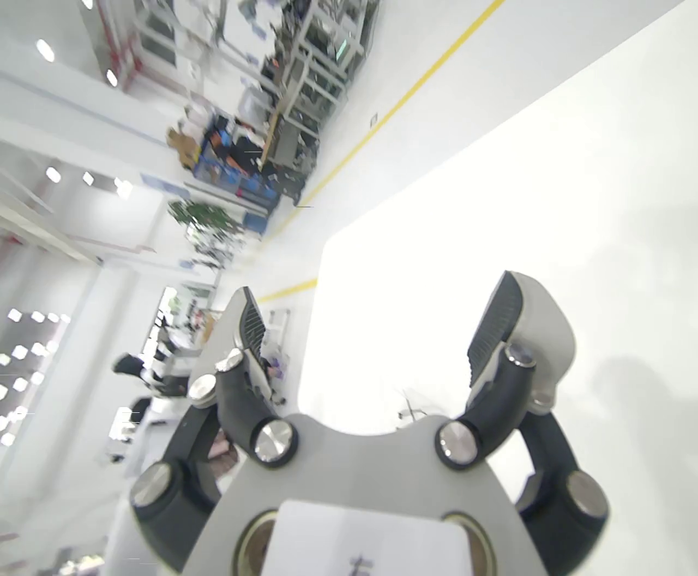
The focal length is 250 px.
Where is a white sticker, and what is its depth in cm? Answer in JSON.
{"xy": [313, 539], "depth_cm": 4.3}
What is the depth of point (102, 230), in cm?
537.2
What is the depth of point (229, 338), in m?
0.09
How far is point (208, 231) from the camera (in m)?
5.64
